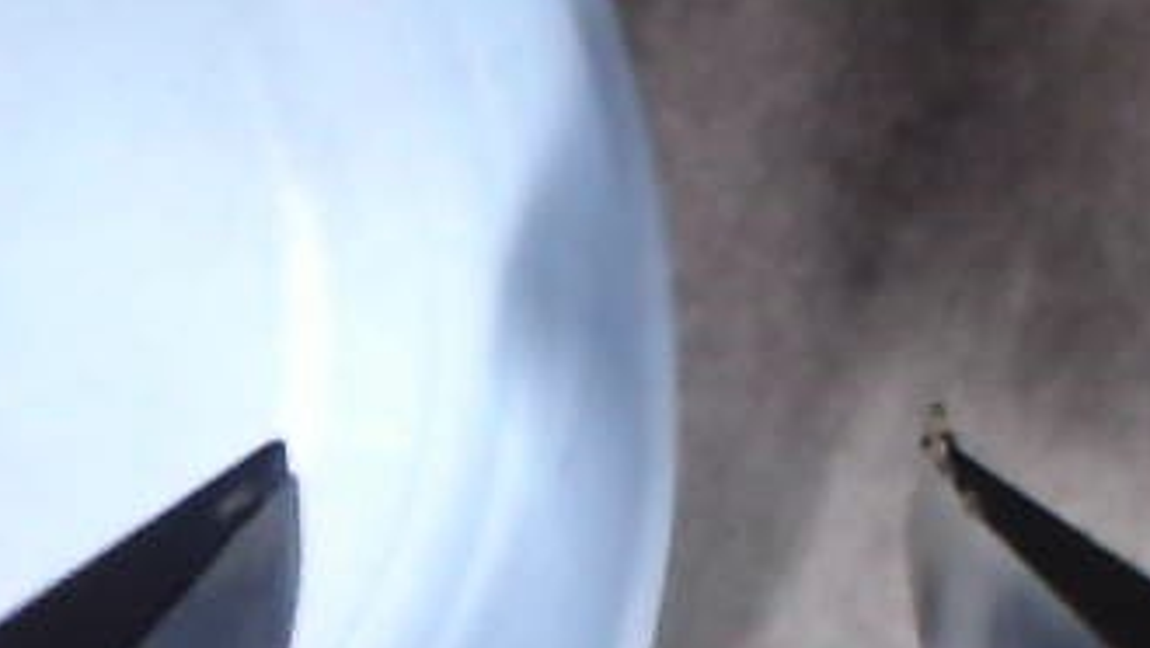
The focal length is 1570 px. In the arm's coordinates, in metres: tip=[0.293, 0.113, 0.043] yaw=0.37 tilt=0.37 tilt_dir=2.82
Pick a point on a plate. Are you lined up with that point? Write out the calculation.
Plate: pixel (47, 60)
Going straight down, the gripper lands at: (711, 438)
Gap right in the picture: about -0.072 m
Gap up in the picture: about 0.035 m
Picture right, in the arm's axes = (cos(yaw), sin(yaw)) = (cos(0.37), sin(0.37)) = (0.932, 0.362)
Picture up, in the arm's axes = (-sin(yaw), cos(yaw)) = (-0.362, 0.932)
Move = gap right * picture right + gap up * picture up = -0.072 * (0.932, 0.362) + 0.035 * (-0.362, 0.932) = (-0.080, 0.007) m
Goal = tip + move = (0.293, 0.113) + (-0.080, 0.007) = (0.213, 0.120) m
Length of the move = sqrt((-0.080)^2 + 0.007^2) = 0.080 m
Lined up (within 0.02 m)? 0.080 >= 0.02, so no
